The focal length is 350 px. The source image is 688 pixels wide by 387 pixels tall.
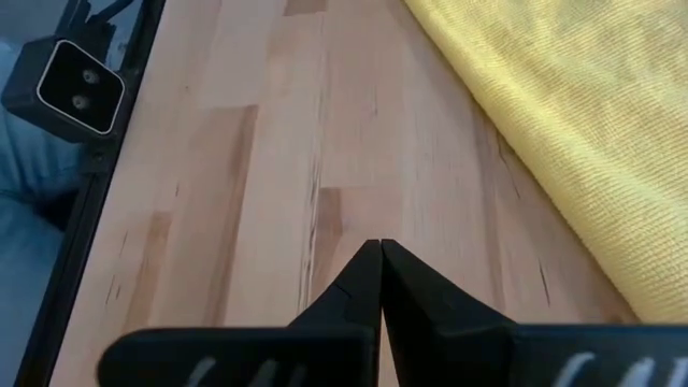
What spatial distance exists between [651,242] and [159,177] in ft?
0.821

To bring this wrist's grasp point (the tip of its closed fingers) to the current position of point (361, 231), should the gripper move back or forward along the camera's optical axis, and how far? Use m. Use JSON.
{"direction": "forward", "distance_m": 0.062}

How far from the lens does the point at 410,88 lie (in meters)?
0.194

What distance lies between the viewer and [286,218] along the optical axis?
0.599ft

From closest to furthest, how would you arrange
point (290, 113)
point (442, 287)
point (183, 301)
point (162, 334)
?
point (162, 334) → point (442, 287) → point (183, 301) → point (290, 113)

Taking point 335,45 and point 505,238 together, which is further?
point 335,45

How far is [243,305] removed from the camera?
0.171 metres

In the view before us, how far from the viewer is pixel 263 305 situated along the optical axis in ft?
0.554

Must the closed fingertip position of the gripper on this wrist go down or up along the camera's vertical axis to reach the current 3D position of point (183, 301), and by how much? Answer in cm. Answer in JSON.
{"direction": "down", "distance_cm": 3.6}

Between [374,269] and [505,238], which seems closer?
[374,269]

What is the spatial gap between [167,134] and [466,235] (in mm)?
187

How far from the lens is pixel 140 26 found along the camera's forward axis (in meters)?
0.260

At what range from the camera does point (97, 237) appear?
0.204 m

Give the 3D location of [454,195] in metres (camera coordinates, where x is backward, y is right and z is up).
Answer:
(-0.168, 0.052, 0.000)

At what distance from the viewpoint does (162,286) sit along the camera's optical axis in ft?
0.602

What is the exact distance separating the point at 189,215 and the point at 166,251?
2.3 centimetres

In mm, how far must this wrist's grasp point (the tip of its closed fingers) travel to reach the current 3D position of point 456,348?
60

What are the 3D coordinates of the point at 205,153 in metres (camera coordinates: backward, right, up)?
(-0.208, -0.084, 0.025)

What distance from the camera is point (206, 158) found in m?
0.206

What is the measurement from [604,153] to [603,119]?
0.017 metres

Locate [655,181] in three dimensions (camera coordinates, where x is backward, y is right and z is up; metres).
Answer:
(-0.152, 0.136, 0.006)

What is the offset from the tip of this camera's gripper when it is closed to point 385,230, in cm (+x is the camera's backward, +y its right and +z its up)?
(-6.0, 0.8, 0.1)

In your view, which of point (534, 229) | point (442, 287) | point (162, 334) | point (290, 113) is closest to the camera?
point (162, 334)

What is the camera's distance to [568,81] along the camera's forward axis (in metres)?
0.176

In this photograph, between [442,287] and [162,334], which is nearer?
[162,334]

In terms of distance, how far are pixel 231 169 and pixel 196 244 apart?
4.6cm

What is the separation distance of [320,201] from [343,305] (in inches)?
4.68
